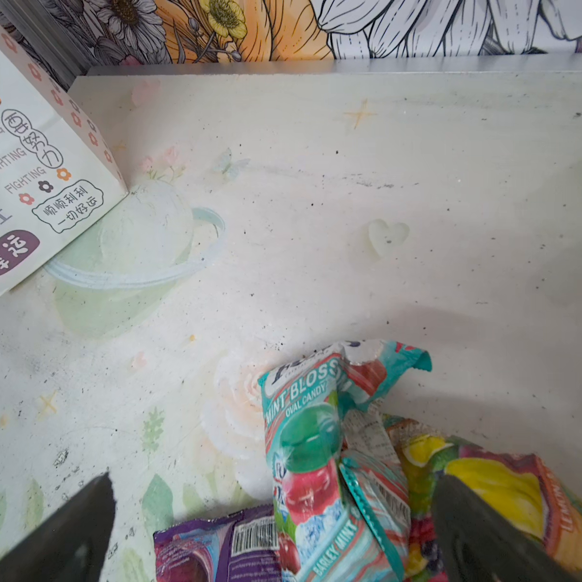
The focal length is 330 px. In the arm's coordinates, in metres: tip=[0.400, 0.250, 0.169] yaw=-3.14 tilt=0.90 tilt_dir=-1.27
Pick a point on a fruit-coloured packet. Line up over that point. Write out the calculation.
Fruit-coloured packet: pixel (338, 488)
Where the gripper would land: (323, 475)
Offset right in the image: about 0.008 m
Offset up in the image: about -0.005 m
Image right, in the arm's axes = (cos(yaw), sin(yaw)) = (cos(-3.14), sin(-3.14)) = (-1.000, -0.002)
Image up, in the arm's axes = (-sin(yaw), cos(yaw)) = (0.002, -1.000)
Move = offset right * image right + offset up * image up = 0.008 * (-1.000, -0.002) + (-0.005) * (0.002, -1.000) = (-0.008, 0.005) m
Target = tip + move = (0.400, 0.250) + (-0.008, 0.005) = (0.392, 0.255) m
Length of the move = sqrt((-0.008)^2 + 0.005^2) = 0.009 m
Already lined up (within 0.02 m)? 0.009 < 0.02, so yes
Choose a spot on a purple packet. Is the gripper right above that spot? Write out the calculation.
Purple packet: pixel (225, 548)
Where the gripper would land: (323, 475)
Offset right in the image: about -0.075 m
Offset up in the image: about -0.044 m
Image right, in the arm's axes = (cos(yaw), sin(yaw)) = (cos(-3.14), sin(-3.14)) = (-1.000, -0.002)
Image up, in the arm's axes = (-sin(yaw), cos(yaw)) = (0.002, -1.000)
Move = offset right * image right + offset up * image up = -0.075 * (-1.000, -0.002) + (-0.044) * (0.002, -1.000) = (0.075, 0.044) m
Target = tip + move = (0.400, 0.250) + (0.075, 0.044) = (0.475, 0.294) m
Length of the move = sqrt(0.075^2 + 0.044^2) = 0.087 m
Lined up (within 0.02 m)? 0.087 >= 0.02, so no
